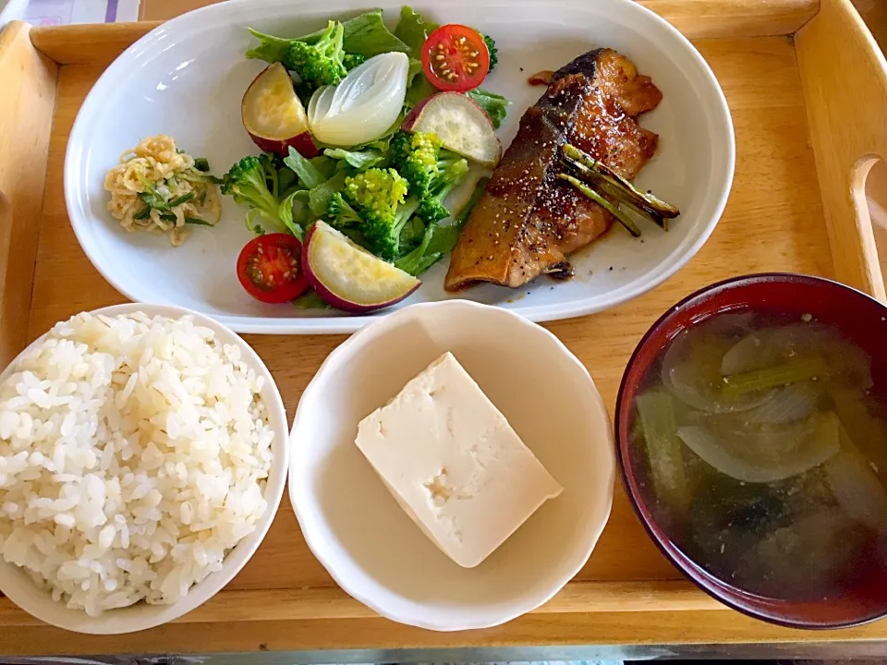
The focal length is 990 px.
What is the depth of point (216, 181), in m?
0.448
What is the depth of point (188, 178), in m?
0.438
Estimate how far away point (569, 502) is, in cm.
36.5
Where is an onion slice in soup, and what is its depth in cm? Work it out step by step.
Location: (766, 447)
Opposite edges: (690, 449), (838, 443)
Size in the image = √((838 - 690)² + (449 - 443)²) = 148 px
Real size ≈ 5.3 cm
Distance from the camera = focal length × real size / size in the image = 990 × 5.3 / 148 = 35.5 cm
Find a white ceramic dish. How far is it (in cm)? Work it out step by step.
Location: (378, 517)
Opposite edges: (339, 584), (566, 348)
Size in the image = √((566 - 339)² + (584 - 348)²) = 327 px
Real size ≈ 12.1 cm
Distance from the camera = focal length × real size / size in the image = 990 × 12.1 / 327 = 36.6 cm
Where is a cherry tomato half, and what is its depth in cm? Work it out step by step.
Location: (272, 268)
Opposite edges: (258, 235), (287, 301)
Size in the image = √((287 - 258)² + (301 - 235)²) = 72 px
Real size ≈ 3.1 cm
Distance from the camera = focal length × real size / size in the image = 990 × 3.1 / 72 = 42.6 cm
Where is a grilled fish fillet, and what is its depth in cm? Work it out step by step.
Location: (531, 167)
Opposite edges: (457, 289), (631, 62)
Size in the image = √((631 - 457)² + (289 - 62)²) = 286 px
Real size ≈ 12.6 cm
Distance from the camera = focal length × real size / size in the image = 990 × 12.6 / 286 = 43.6 cm
